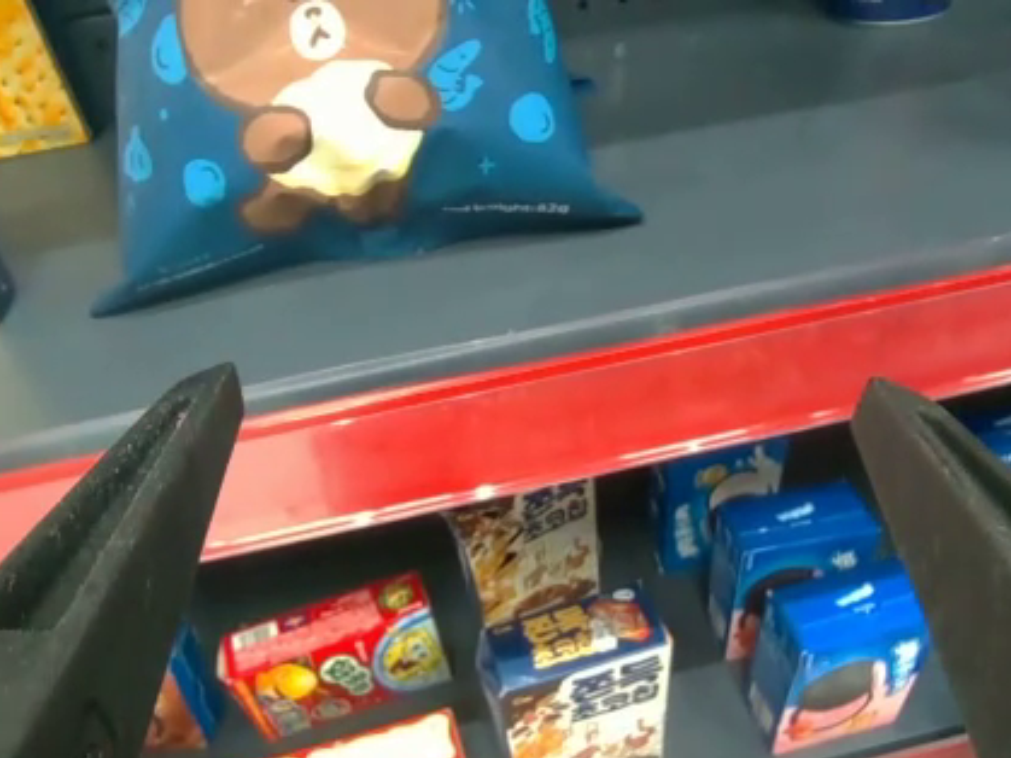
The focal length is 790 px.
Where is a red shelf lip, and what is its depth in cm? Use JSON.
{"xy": [380, 457], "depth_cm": 26.1}
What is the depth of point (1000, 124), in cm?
34.0
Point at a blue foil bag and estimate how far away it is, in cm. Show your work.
Position in the image: (348, 129)
Edge pixels: (119, 156), (566, 77)
Size in pixels = sqrt((566 - 119)^2 + (156 - 77)^2) = 454 px
Real size ≈ 15.7 cm
Distance from the camera = focal length * real size / size in pixels = 790 * 15.7 / 454 = 27.3 cm
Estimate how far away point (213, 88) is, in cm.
24.8
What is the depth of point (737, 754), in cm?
57.2
